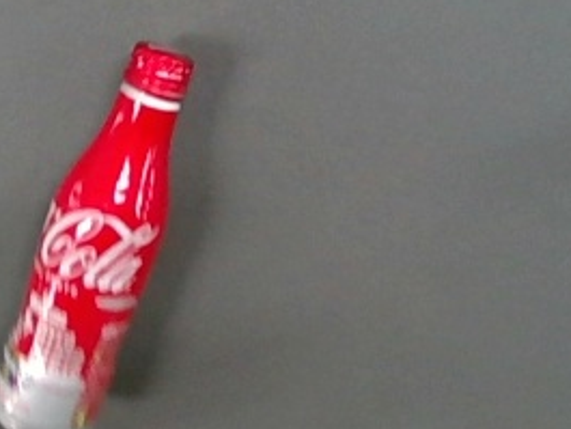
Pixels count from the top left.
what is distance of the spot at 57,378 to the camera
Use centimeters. approximately 36.5 centimeters
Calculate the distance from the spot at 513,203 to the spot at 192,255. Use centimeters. approximately 15.8 centimeters
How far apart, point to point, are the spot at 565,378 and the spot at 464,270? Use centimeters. approximately 8.2 centimeters
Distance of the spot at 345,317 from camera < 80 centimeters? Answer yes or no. yes
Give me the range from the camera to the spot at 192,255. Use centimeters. approximately 40.9 centimeters
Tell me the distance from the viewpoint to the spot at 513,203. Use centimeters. approximately 41.2 centimeters
